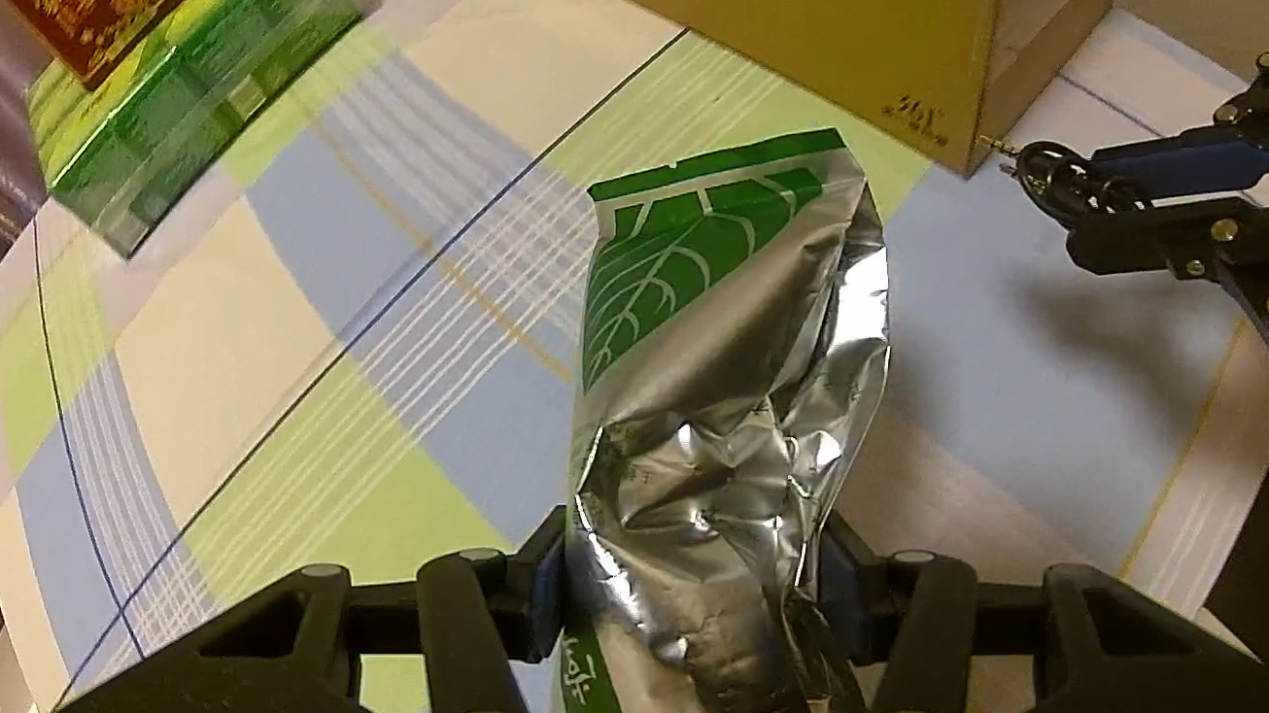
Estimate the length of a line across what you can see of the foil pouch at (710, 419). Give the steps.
Actual size ≈ 5.3 cm
Edge pixels: (575, 410), (864, 431)
Size in the image = sqrt((864 - 575)^2 + (431 - 410)^2) = 290 px
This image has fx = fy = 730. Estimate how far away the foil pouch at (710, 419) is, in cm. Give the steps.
Depth = focal length * actual size / size in the image = 730 * 5.3 / 290 = 13.3 cm
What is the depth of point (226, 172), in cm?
42.2
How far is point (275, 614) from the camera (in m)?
0.079
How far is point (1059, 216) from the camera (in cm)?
18.0
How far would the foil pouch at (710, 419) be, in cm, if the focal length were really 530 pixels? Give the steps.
Depth = focal length * actual size / size in the image = 530 * 5.3 / 290 = 9.7 cm
